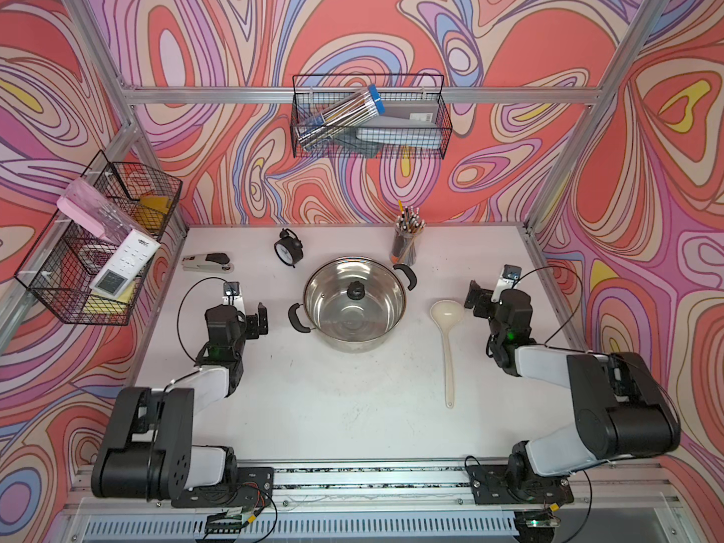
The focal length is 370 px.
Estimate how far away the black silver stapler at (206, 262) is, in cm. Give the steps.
Physical size ≈ 15.2 cm
Opposite edges: (181, 262), (230, 262)
Size in the image = 230 − 181 = 49 px
Distance = focal length × physical size / size in the image = 370 × 15.2 / 49 = 114.8 cm
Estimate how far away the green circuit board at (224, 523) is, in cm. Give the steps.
Physical size ≈ 7.5 cm
Opposite edges: (205, 523), (242, 523)
Size in the image = 242 − 205 = 37 px
Distance = focal length × physical size / size in the image = 370 × 7.5 / 37 = 75.0 cm
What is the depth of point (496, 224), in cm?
127.3
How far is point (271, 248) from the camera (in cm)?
111.2
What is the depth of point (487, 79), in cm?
90.8
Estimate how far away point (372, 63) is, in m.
0.883
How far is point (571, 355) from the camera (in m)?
0.508
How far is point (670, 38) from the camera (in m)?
0.742
